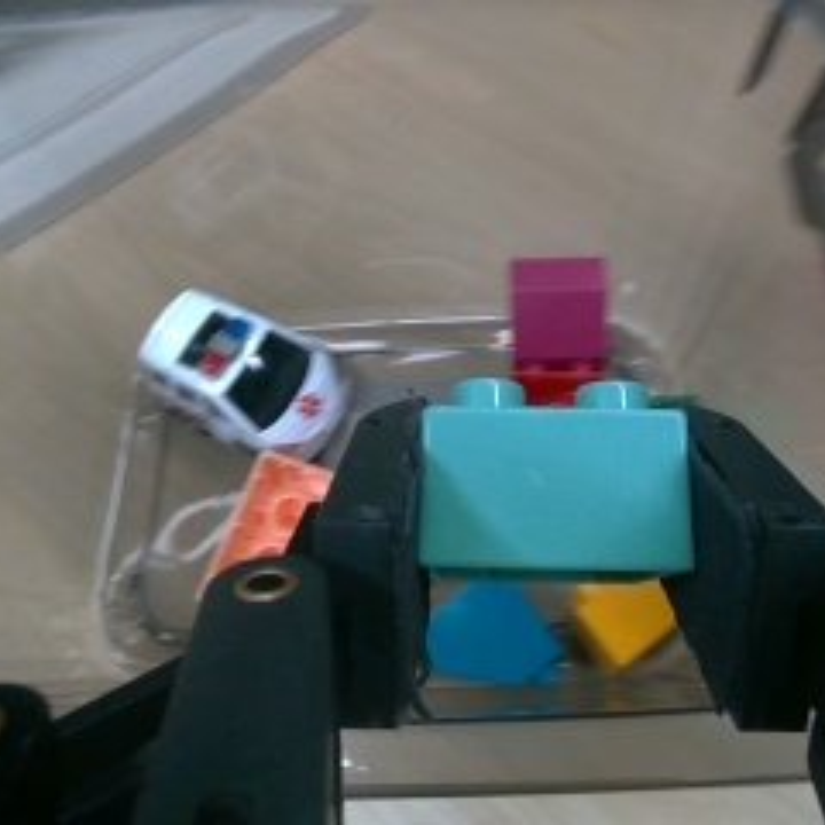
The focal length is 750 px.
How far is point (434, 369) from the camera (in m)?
0.27
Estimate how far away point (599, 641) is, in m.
0.20
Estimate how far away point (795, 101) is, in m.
0.16
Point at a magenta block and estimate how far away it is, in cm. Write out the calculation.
Pixel: (558, 307)
Endpoints: (558, 259), (558, 369)
Apparent size = 369 - 259 = 110 px
Physical size ~ 3.6 cm
Depth = focal length * physical size / apparent size = 750 * 3.6 / 110 = 24.5 cm
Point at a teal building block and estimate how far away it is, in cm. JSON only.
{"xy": [558, 489], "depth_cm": 8.9}
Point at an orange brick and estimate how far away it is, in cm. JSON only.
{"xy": [276, 507], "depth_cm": 22.9}
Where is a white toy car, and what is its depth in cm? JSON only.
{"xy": [242, 366], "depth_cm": 23.1}
